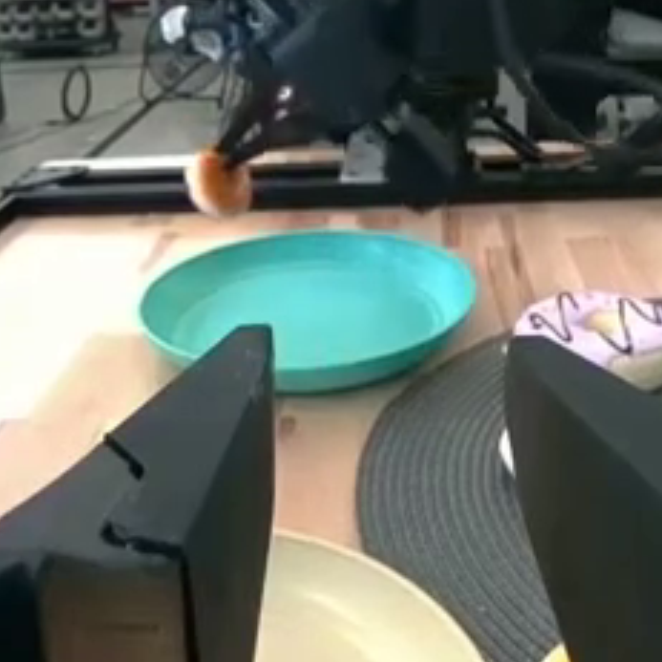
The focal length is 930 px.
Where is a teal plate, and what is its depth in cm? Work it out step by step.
Pixel: (310, 305)
Edge pixels: (138, 312), (468, 312)
Span in the image = 468 - 138 = 330 px
Real span: about 17.7 cm
Distance from the camera = focal length * real span / span in the image = 930 * 17.7 / 330 = 49.9 cm
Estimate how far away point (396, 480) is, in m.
0.374
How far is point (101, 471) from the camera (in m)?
0.070
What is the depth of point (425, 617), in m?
0.284
